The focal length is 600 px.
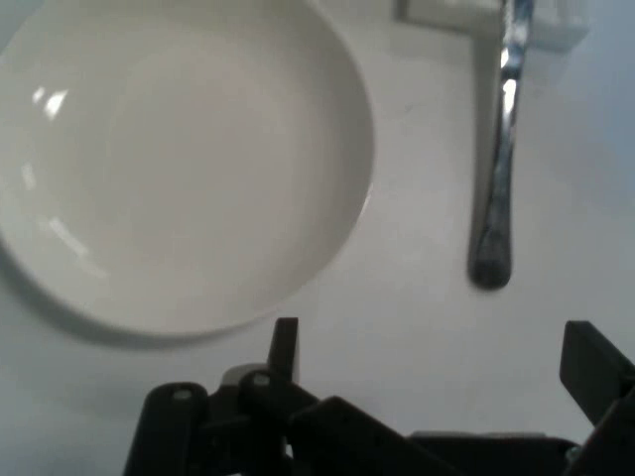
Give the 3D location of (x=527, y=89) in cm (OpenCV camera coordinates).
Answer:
(11.9, -8.4, 34.5)

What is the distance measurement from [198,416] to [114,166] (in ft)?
0.66

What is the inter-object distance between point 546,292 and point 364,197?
117 millimetres

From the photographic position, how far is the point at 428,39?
341 millimetres

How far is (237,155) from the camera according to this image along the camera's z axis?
0.990ft

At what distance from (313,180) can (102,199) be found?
0.10 metres

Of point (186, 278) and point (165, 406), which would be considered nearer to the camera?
point (165, 406)

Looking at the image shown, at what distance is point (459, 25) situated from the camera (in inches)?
13.27

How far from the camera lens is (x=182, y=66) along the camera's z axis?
307mm

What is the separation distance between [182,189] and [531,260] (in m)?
0.19

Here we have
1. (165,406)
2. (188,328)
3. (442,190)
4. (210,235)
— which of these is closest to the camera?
(165,406)

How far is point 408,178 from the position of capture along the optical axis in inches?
12.62

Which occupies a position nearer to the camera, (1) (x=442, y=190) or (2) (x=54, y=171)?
(2) (x=54, y=171)

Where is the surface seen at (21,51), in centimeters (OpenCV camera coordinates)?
(-13.6, -8.5, 27.7)

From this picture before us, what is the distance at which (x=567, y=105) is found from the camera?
348mm

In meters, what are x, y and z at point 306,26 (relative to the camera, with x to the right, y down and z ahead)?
(-0.006, -0.107, 0.304)

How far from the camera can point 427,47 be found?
1.114 ft

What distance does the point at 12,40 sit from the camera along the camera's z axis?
0.900ft

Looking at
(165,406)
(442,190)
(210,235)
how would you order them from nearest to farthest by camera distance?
(165,406) < (210,235) < (442,190)

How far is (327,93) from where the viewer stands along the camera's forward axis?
0.30 meters

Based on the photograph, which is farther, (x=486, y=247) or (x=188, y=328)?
(x=486, y=247)

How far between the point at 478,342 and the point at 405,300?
44 millimetres

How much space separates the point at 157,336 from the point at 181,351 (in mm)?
13
